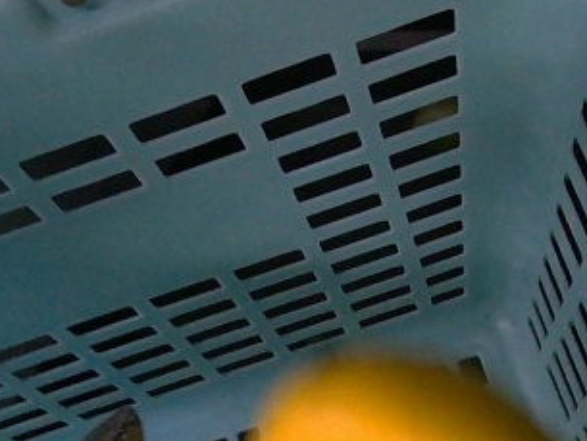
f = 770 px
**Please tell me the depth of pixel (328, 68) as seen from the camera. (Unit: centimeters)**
Approximately 19.7 cm.

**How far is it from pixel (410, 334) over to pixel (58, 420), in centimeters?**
Approximately 14.5 cm.

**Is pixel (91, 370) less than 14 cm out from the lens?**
Nope.

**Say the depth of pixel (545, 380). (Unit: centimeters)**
Approximately 28.0 cm.

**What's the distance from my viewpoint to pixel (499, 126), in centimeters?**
Approximately 21.8 cm.

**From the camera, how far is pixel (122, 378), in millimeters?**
Approximately 294 mm.

